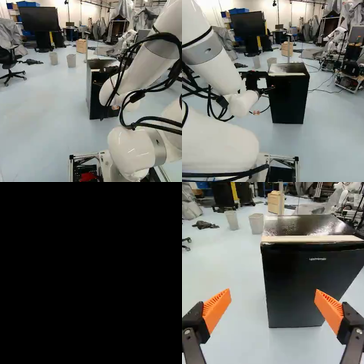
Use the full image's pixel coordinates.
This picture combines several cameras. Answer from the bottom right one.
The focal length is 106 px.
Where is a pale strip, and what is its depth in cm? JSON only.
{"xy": [312, 239], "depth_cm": 44.2}
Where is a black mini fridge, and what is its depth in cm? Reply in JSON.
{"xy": [305, 274], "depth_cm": 49.9}
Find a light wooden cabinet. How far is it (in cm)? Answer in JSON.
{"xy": [275, 203], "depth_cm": 330.2}
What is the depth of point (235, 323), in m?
0.913
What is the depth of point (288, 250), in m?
0.420
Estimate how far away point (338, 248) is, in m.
0.421
